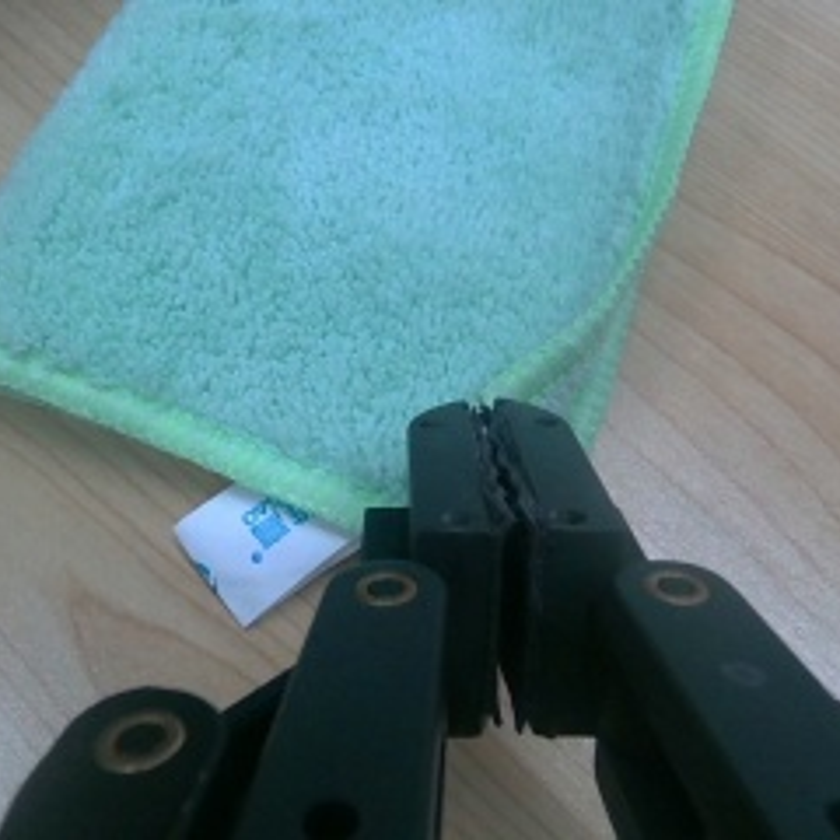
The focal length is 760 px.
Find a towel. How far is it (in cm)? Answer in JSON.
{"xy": [306, 239], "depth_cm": 13.6}
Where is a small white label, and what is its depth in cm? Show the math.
Position in the image: (260, 547)
Endpoints: (227, 487), (298, 587)
Size in pixels = sqrt((298 - 227)^2 + (587 - 487)^2) = 123 px
True size ≈ 2.0 cm
Distance from the camera = focal length * true size / size in pixels = 760 * 2.0 / 123 = 12.4 cm
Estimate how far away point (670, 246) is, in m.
0.147
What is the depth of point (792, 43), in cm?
16.7
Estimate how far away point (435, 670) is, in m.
0.060
